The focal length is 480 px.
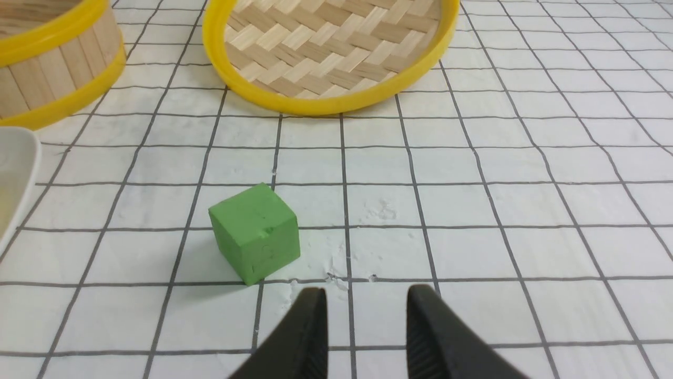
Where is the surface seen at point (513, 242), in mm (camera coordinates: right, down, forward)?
(101, 27, 289)

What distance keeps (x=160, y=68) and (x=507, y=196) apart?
1.038 ft

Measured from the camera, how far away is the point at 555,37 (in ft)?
1.640

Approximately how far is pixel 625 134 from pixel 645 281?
0.151m

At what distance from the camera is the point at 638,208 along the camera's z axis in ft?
1.028

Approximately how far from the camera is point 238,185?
0.319m

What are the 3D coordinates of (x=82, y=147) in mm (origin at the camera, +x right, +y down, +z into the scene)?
(-189, -37, 343)

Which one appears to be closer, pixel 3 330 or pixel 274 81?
pixel 3 330

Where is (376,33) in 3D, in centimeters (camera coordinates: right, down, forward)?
(2.8, -15.2, 44.0)

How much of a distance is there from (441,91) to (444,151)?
3.41 inches

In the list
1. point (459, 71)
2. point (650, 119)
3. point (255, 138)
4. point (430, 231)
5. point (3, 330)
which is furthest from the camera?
point (459, 71)

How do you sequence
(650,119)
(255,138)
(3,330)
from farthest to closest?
(650,119) > (255,138) > (3,330)

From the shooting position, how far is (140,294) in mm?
253

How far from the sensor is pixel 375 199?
0.312 m

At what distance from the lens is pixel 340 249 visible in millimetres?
280

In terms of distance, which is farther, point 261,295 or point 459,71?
point 459,71

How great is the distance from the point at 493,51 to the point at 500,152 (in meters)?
0.166

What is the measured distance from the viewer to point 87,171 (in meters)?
0.324

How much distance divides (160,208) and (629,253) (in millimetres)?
286

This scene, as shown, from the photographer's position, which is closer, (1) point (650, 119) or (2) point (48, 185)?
(2) point (48, 185)

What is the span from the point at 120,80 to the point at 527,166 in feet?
1.119

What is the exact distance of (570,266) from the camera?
0.905ft

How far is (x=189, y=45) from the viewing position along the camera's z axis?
1.521 feet
